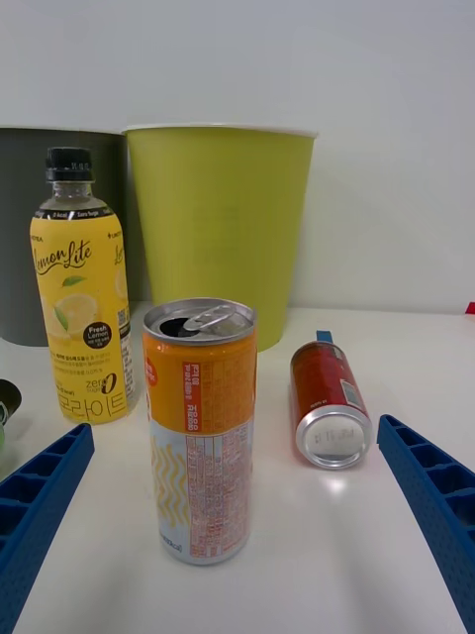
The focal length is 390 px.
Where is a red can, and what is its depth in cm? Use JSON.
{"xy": [327, 404], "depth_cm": 25.6}
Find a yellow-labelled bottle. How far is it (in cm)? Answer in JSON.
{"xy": [82, 287], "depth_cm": 27.0}
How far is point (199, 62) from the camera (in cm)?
46.2
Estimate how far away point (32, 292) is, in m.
0.411
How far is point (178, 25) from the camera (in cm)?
44.8
